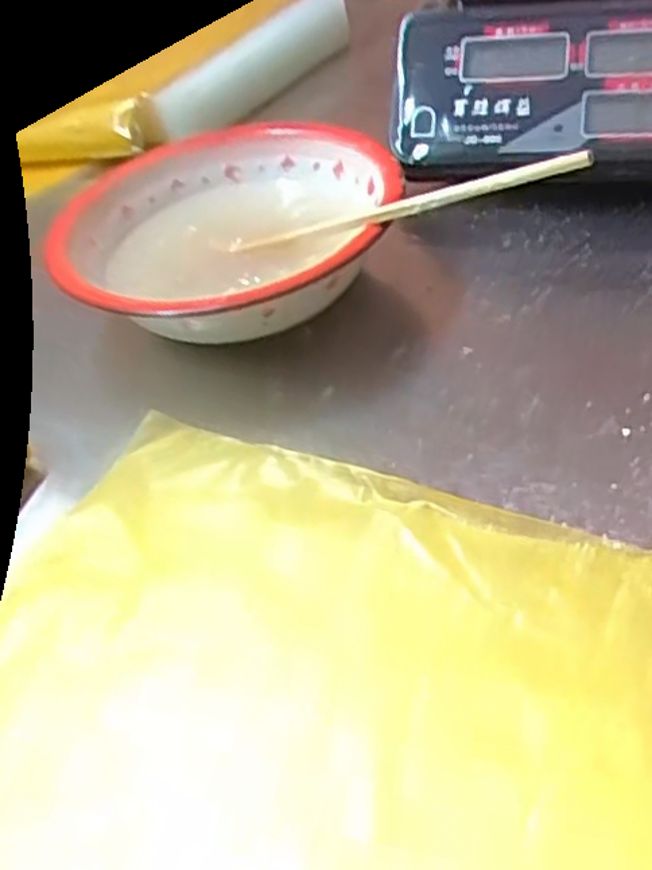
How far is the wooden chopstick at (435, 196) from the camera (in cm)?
38.5
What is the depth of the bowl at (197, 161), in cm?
44.1
